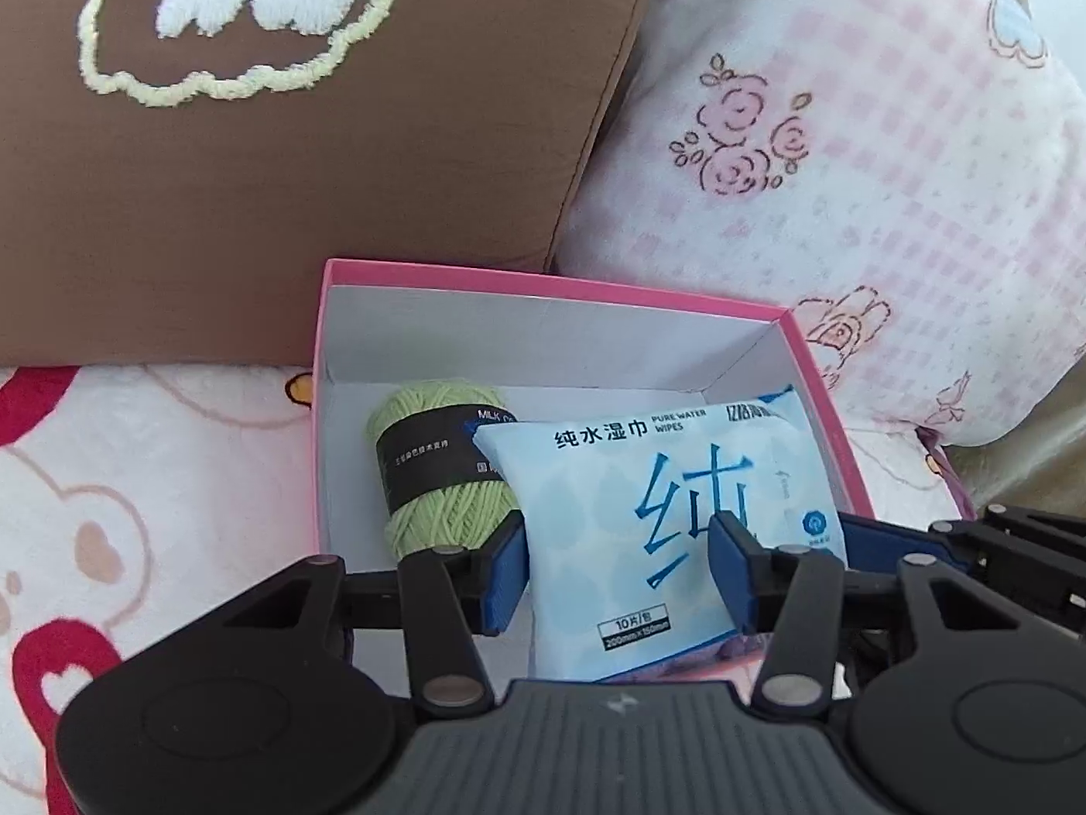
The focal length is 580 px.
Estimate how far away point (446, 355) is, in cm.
32.7
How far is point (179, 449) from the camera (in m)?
0.253
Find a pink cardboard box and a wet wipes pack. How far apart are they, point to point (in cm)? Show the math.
Pink cardboard box: at (567, 349), depth ≈ 35.4 cm
Wet wipes pack: at (619, 499), depth ≈ 14.8 cm
Offset in the image plane ≈ 6.1 cm
Depth offset = 35.4 - 14.8 = 20.6 cm
Distance = √(offset in the image plane² + depth offset²) = √(6.1² + 20.6²) = 21.5 cm
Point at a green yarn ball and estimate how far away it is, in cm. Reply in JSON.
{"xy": [456, 517], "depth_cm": 24.4}
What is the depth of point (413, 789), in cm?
4.3
